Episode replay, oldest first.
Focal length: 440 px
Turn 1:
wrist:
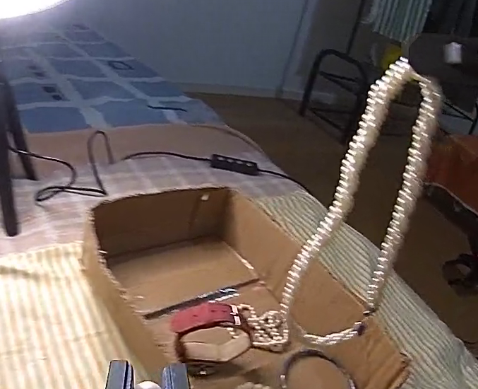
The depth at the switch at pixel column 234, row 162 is 64.2 cm.
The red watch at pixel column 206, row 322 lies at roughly 29.3 cm from the camera.
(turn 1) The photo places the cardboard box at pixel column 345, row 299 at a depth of 36.5 cm.
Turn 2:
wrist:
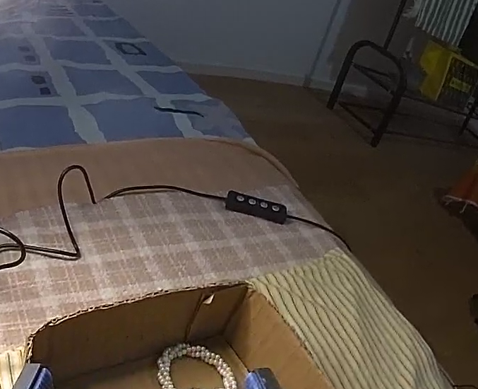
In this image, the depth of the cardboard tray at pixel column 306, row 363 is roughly 27.2 cm.
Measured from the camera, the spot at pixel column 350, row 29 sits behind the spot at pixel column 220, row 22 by 34.7 cm.
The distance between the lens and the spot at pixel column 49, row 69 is 71.7 cm.
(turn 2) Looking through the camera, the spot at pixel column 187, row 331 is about 30.2 cm away.
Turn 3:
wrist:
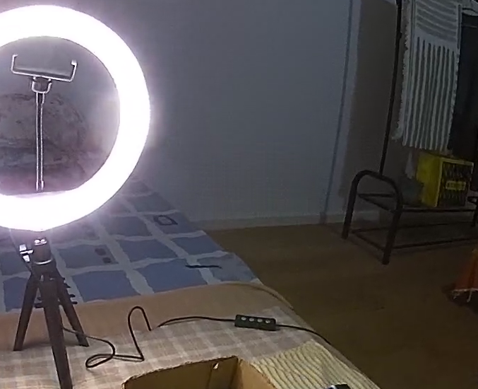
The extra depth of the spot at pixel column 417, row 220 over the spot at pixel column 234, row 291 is 176.6 cm.
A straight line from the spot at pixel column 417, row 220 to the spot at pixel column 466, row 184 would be 42.1 cm long.
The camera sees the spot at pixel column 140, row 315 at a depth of 70.0 cm.
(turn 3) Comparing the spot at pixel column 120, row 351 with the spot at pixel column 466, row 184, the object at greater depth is the spot at pixel column 466, row 184.
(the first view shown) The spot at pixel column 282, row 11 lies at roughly 212.1 cm from the camera.
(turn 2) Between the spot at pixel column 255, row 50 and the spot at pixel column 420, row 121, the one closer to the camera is the spot at pixel column 255, row 50.
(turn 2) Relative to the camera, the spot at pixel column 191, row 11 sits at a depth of 167.3 cm.
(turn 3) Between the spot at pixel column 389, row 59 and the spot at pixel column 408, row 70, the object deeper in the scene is the spot at pixel column 389, row 59.
